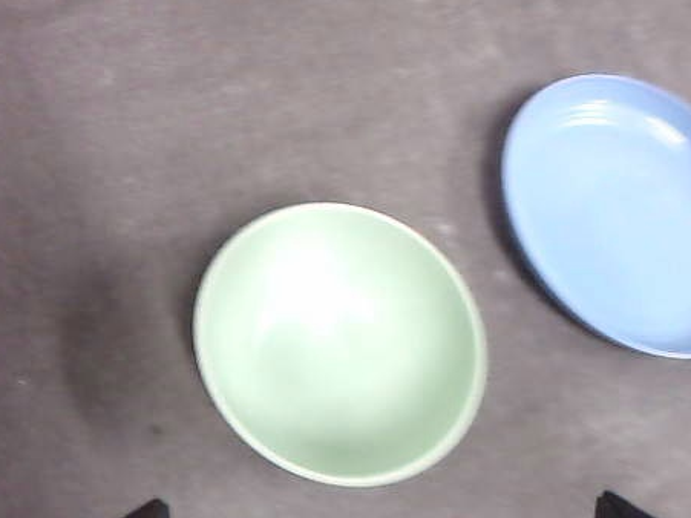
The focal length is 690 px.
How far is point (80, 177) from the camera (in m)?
0.36
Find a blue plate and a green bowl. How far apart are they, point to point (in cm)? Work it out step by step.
Blue plate: at (641, 216), depth ≈ 46.8 cm
Green bowl: at (340, 344), depth ≈ 36.4 cm
Difference across the image ≈ 21.3 cm
Depth difference = 46.8 - 36.4 = 10.4 cm
Total distance = sqrt(difference across the image^2 + depth difference^2) = sqrt(21.3^2 + 10.4^2) = 23.7 cm
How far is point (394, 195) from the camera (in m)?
0.42
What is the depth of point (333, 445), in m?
0.33
